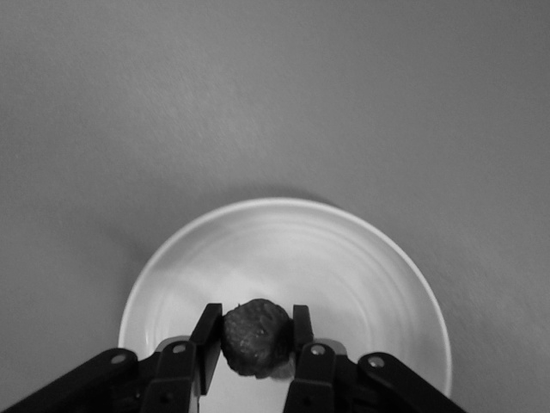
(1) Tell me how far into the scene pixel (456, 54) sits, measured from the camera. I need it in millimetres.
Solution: It's 208 mm away.
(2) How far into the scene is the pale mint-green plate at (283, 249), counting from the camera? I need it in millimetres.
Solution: The pale mint-green plate at (283, 249) sits about 213 mm away.
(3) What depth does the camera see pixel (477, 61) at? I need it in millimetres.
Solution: 208 mm, roughly.
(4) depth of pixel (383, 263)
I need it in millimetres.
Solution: 202 mm from the camera.
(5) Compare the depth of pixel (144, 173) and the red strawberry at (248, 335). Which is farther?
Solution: Pixel (144, 173), by depth.
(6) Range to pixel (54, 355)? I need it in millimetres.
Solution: It's roughly 234 mm from the lens.
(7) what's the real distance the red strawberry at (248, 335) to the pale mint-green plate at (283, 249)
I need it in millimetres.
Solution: Around 82 mm, point to point.
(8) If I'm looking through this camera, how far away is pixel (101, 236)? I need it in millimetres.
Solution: 229 mm from the camera.
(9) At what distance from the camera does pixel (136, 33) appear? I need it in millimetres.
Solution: About 221 mm from the camera.
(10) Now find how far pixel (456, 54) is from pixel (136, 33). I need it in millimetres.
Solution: roughly 208 mm
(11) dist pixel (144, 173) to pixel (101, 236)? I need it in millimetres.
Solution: approx 53 mm
